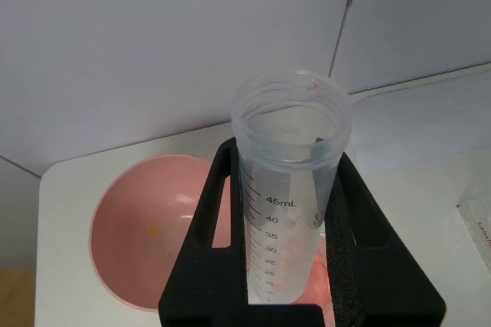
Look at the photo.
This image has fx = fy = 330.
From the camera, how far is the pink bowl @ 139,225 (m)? 0.365 m
